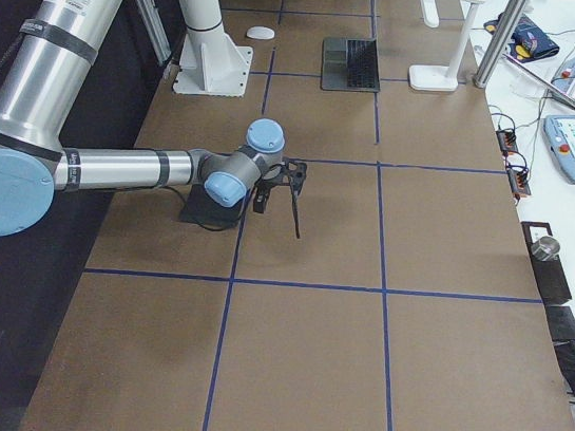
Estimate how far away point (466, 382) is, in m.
0.886
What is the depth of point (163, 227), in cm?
111.5
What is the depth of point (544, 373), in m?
0.897
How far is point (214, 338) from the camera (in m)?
0.942
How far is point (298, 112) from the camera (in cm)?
136.5
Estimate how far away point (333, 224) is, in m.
1.117
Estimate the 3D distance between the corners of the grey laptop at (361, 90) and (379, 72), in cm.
11.9
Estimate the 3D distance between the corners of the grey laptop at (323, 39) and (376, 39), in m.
0.211
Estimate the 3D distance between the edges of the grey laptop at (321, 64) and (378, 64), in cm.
21.9
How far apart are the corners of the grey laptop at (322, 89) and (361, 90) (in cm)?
14.4
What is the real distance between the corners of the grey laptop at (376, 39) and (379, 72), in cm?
16.3
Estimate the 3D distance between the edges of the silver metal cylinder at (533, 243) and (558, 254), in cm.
8.2
